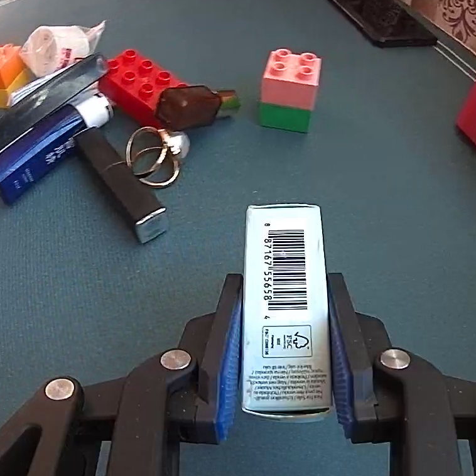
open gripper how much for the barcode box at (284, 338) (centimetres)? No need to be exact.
Just about 2 centimetres.
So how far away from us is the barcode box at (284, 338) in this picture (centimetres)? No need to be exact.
The camera is 10 centimetres from the barcode box at (284, 338).
